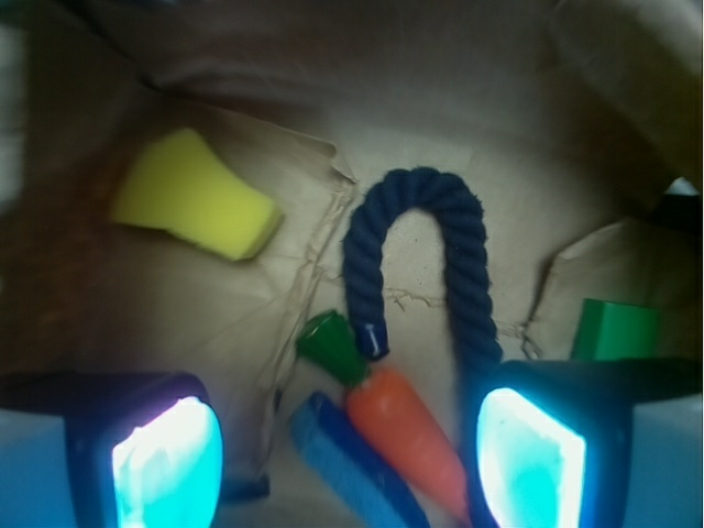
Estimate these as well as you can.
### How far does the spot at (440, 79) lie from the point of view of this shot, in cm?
14.4 centimeters

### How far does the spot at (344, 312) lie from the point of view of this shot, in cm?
16.2 centimeters

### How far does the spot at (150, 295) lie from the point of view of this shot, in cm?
15.9 centimeters

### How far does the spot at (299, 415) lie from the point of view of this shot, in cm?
15.4 centimeters

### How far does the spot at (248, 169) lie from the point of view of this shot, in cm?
16.0 centimeters

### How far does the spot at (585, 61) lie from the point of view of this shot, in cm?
11.1 centimeters

